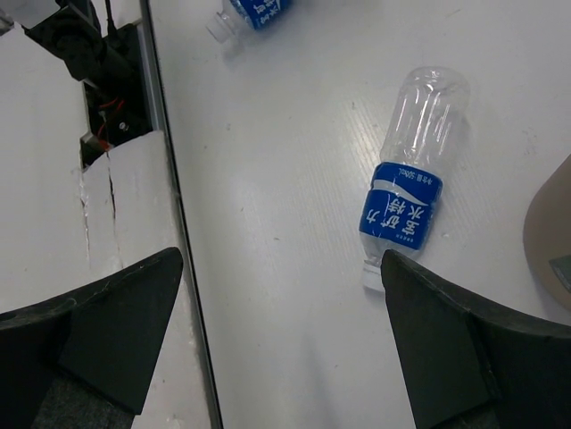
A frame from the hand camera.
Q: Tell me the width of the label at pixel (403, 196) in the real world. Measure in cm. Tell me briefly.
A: 5.9 centimetres
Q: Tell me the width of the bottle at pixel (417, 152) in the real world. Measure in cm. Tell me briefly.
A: 6.0 centimetres
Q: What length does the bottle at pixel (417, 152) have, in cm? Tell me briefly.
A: Maybe 21.1 centimetres.
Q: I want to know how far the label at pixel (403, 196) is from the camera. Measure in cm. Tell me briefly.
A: Roughly 30.3 centimetres.
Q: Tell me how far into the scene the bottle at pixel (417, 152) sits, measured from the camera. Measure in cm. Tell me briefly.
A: I'd estimate 31.8 centimetres.
